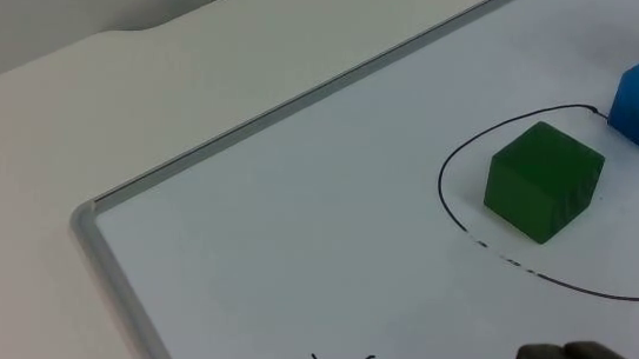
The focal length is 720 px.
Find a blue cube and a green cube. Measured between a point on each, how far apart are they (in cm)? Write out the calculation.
Blue cube: pixel (630, 118), depth ≈ 51.9 cm
Green cube: pixel (543, 177), depth ≈ 45.0 cm
Difference in the image plane ≈ 9.7 cm
Depth difference = 51.9 - 45.0 = 6.9 cm
Distance = sqrt(difference in the image plane^2 + depth difference^2) = sqrt(9.7^2 + 6.9^2) = 11.9 cm
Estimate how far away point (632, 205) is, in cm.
49.1
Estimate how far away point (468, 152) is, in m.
0.540
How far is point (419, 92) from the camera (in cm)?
58.9
